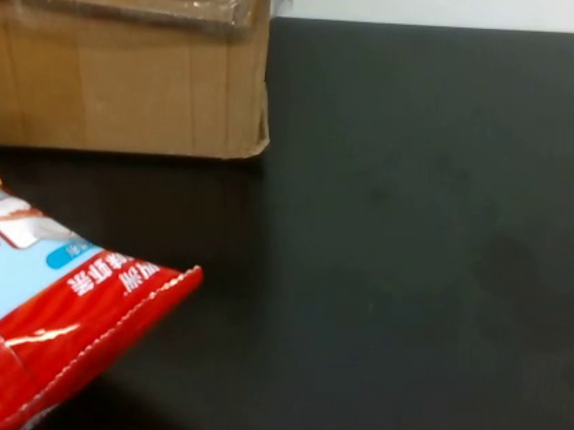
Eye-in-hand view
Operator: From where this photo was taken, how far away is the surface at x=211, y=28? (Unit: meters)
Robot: 0.415 meters.
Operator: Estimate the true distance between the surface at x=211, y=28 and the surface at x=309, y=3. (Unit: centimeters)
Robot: 22.0 centimeters.
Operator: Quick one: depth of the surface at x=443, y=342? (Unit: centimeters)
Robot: 38.6 centimeters.
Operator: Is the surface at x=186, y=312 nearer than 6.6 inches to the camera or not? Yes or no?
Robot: No.
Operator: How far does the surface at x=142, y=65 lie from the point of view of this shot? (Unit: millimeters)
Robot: 433 millimeters.
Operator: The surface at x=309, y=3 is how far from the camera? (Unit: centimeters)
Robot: 61.9 centimeters.
